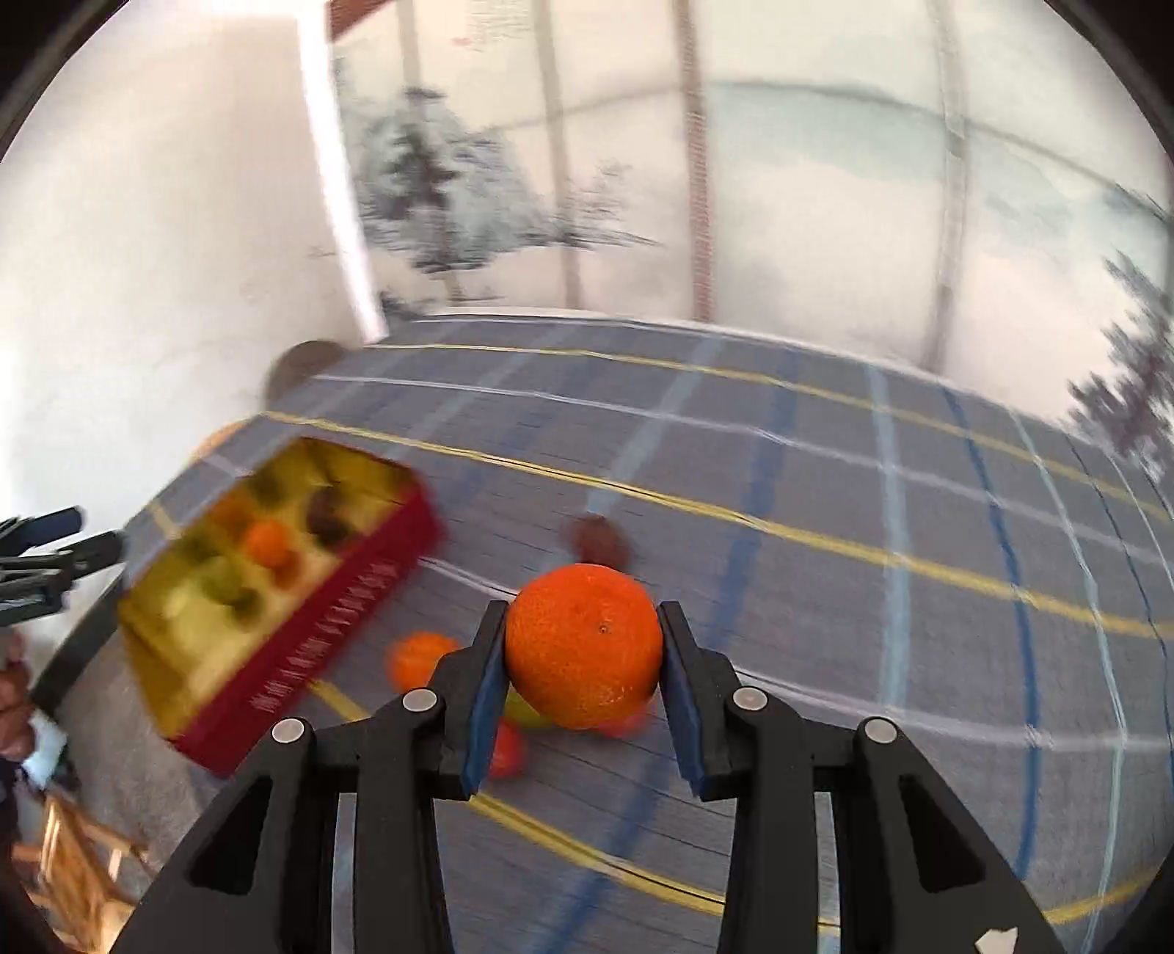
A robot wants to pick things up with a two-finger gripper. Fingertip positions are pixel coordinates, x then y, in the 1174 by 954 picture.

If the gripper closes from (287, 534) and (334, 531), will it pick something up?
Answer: No

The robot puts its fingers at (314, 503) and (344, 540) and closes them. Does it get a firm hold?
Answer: Yes

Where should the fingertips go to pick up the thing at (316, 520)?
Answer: [[300, 526], [349, 520]]

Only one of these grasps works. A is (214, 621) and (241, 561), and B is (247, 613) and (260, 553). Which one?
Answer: A

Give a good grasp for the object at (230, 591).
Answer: [[204, 593], [256, 583]]

